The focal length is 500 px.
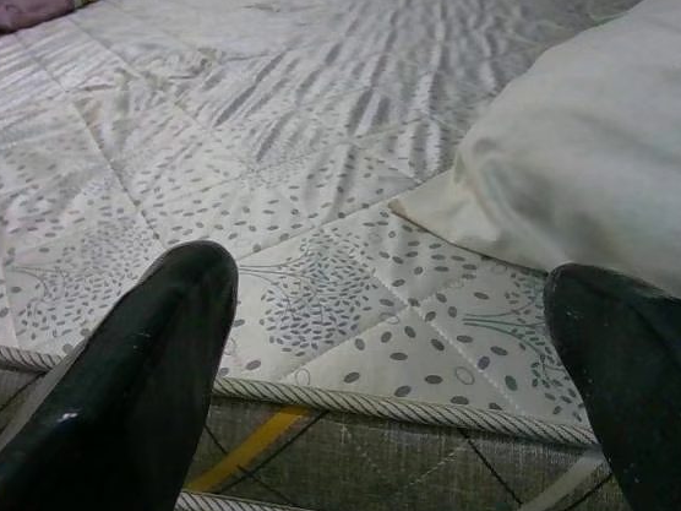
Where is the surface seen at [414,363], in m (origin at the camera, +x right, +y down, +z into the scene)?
(0.039, 0.057, 0.260)

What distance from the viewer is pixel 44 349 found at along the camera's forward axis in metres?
0.285

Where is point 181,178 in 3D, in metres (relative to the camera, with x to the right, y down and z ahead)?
(-0.134, -0.065, 0.424)

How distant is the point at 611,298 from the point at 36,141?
561 millimetres

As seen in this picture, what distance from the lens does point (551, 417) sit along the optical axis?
23.2 cm

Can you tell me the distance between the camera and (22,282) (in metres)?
0.332

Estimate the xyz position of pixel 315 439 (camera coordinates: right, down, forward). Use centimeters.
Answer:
(-1.2, 9.0, 24.6)

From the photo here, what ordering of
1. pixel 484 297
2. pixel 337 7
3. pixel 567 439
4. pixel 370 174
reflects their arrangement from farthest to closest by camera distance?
pixel 337 7 > pixel 370 174 > pixel 484 297 > pixel 567 439

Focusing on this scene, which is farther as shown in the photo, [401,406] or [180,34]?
[180,34]

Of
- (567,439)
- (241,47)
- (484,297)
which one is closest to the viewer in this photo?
(567,439)

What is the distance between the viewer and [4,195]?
423 millimetres

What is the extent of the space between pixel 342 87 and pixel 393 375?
1.322 feet

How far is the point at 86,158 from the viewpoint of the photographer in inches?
18.35

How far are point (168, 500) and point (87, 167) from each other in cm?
44.3

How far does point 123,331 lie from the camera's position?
67 mm

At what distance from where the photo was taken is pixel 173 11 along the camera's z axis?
0.895 meters

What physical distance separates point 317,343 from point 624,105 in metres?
0.203

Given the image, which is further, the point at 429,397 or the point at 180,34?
the point at 180,34

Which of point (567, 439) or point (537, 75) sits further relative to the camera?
point (537, 75)

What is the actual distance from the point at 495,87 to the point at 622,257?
0.348 metres

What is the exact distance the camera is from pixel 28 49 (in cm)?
76.0

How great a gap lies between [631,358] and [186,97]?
22.68 inches

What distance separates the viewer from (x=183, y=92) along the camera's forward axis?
583 mm
